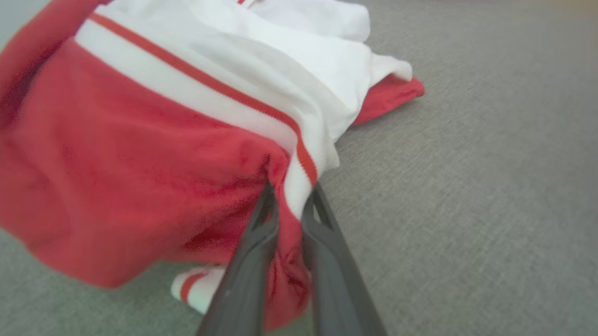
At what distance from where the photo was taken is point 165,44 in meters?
0.12

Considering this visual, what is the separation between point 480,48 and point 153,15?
9.95 inches

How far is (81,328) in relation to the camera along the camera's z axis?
0.310ft

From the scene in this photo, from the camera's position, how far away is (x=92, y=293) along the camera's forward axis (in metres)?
0.11

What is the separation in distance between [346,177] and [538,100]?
159mm

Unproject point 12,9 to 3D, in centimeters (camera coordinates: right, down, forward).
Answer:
(-32.1, -17.9, 29.3)

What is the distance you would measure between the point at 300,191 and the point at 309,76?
0.203ft

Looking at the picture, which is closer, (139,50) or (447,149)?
(139,50)

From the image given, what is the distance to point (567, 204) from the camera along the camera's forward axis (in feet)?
0.46

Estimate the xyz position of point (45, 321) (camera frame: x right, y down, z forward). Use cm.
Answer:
(-9.3, 5.6, 9.4)

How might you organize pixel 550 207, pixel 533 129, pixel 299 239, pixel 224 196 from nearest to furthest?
1. pixel 299 239
2. pixel 224 196
3. pixel 550 207
4. pixel 533 129

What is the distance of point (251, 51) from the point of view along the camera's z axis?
0.391 ft

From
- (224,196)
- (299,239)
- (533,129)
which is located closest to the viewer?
(299,239)

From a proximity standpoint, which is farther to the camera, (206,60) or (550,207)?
(550,207)

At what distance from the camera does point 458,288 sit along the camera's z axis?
0.360 ft

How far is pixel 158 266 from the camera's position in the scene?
0.381 feet

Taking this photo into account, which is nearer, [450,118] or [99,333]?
[99,333]

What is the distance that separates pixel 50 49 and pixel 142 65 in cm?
4.6

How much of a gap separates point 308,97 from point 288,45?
58 mm

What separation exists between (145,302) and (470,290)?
12.8 cm

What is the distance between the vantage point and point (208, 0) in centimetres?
15.1

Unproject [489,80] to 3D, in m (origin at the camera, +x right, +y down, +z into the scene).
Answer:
(0.139, -0.064, 0.211)

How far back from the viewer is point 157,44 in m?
0.12
